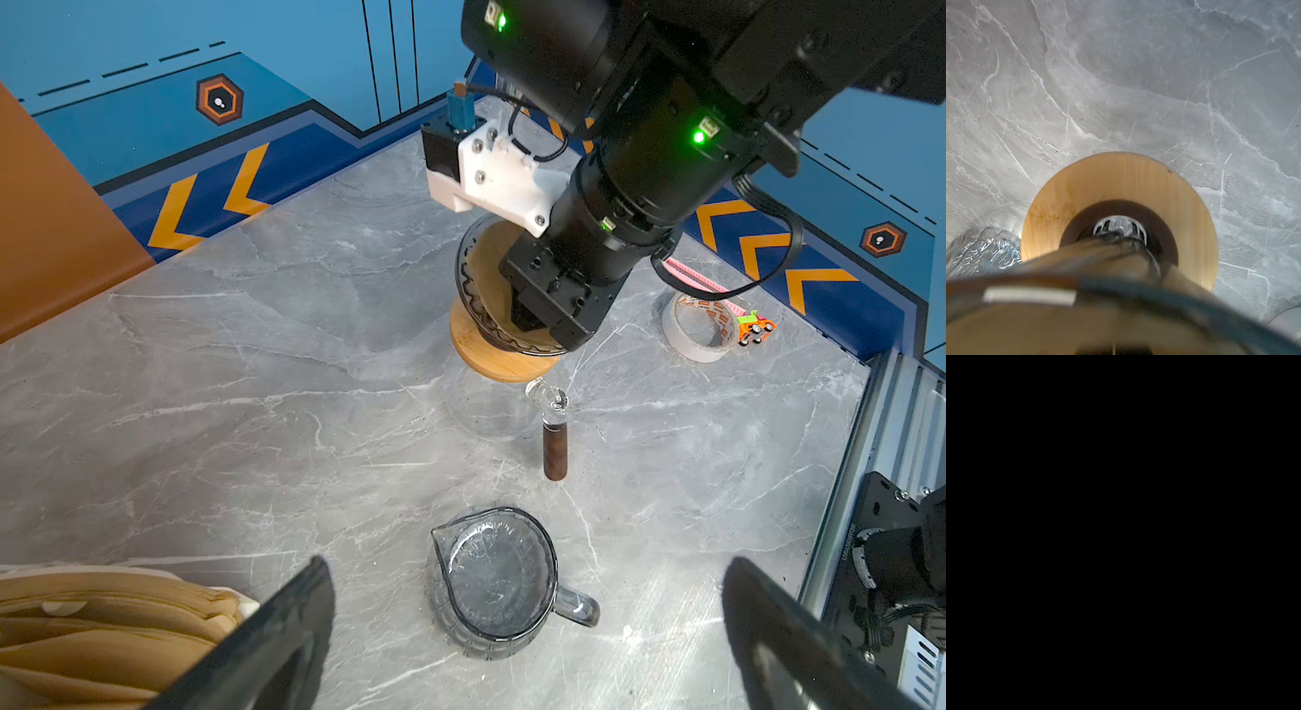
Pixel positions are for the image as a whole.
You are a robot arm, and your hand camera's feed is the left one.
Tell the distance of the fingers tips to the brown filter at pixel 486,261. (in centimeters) Approximately 21.4 cm.
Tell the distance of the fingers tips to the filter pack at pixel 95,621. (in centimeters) Approximately 30.6 cm.
